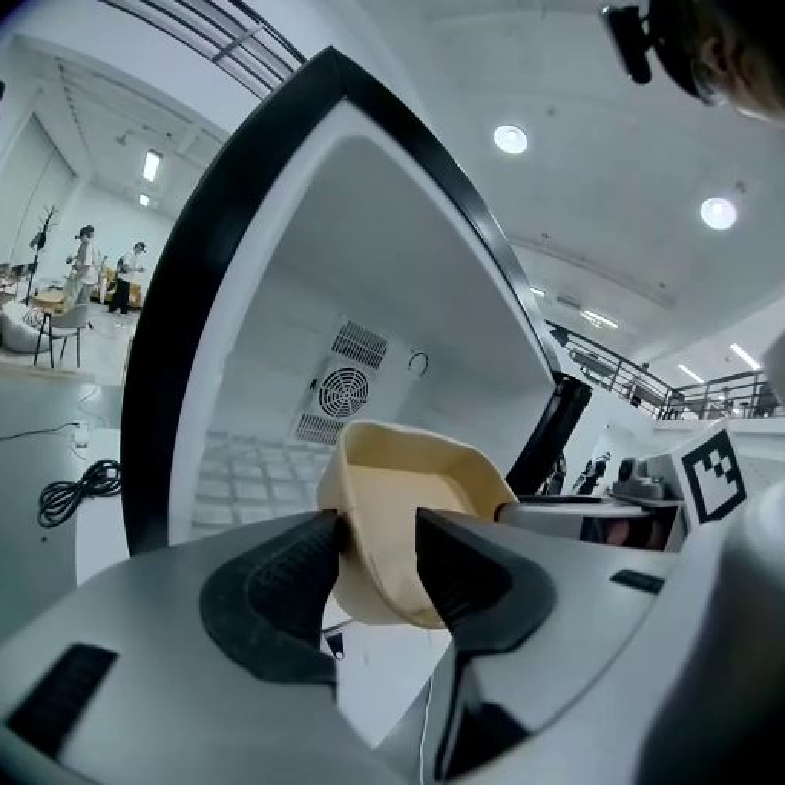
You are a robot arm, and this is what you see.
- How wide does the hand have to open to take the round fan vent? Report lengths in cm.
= 7.4
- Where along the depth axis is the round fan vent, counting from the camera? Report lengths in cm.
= 33.5
